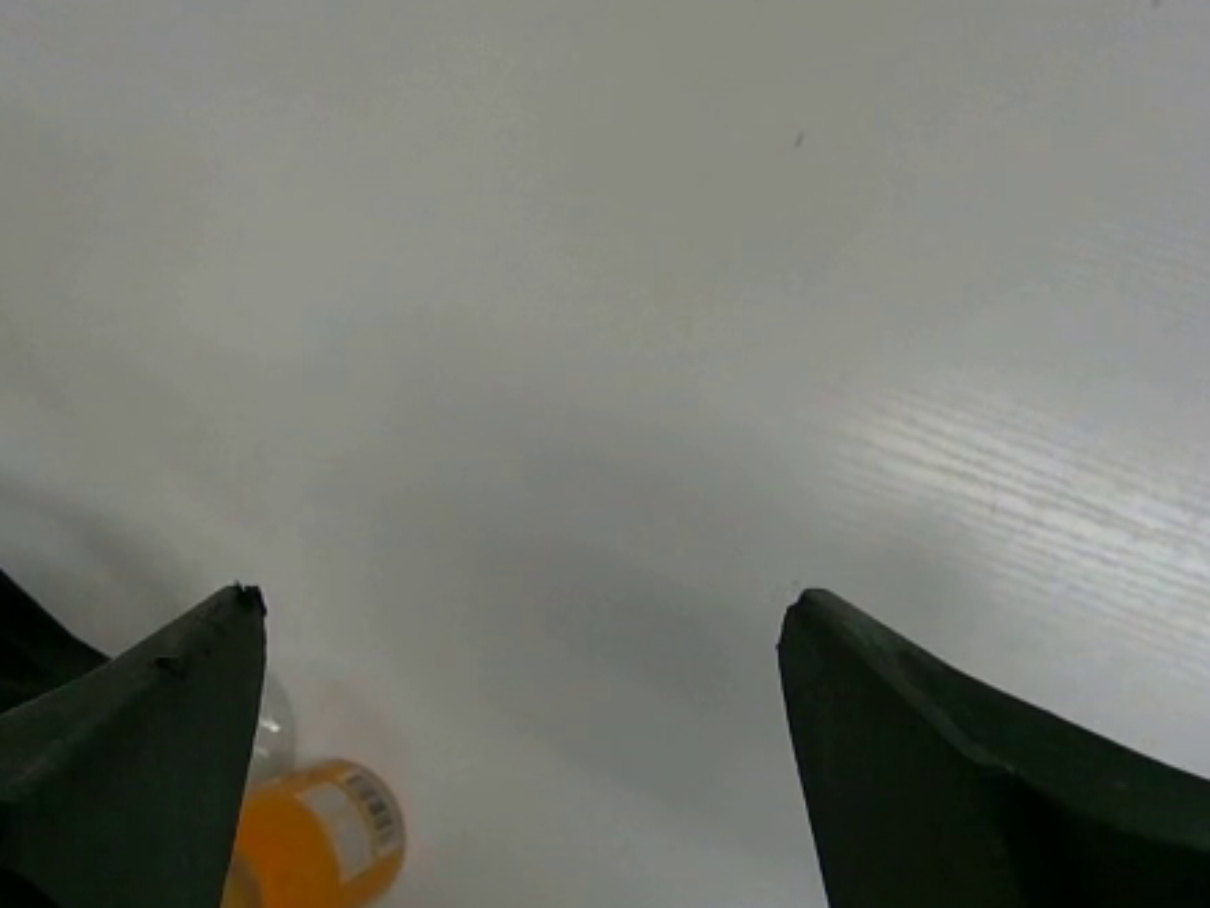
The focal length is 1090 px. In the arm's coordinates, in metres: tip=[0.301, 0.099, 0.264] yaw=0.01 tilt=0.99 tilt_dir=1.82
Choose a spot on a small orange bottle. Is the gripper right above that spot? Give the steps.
Small orange bottle: pixel (323, 835)
Where the gripper would land: (781, 571)
Error right in the image: about -0.163 m
Error up in the image: about -0.096 m
Image right, in the arm's axes = (cos(yaw), sin(yaw)) = (cos(0.01), sin(0.01)) = (1.000, 0.010)
Image up, in the arm's axes = (-sin(yaw), cos(yaw)) = (-0.010, 1.000)
Move = error right * image right + error up * image up = -0.163 * (1.000, 0.010) + (-0.096) * (-0.010, 1.000) = (-0.162, -0.098) m
New position = tip + move = (0.301, 0.099) + (-0.162, -0.098) = (0.139, 0.001) m
Distance to move = sqrt((-0.162)^2 + (-0.098)^2) = 0.189 m
Lined up (within 0.02 m)? 0.189 >= 0.02, so no
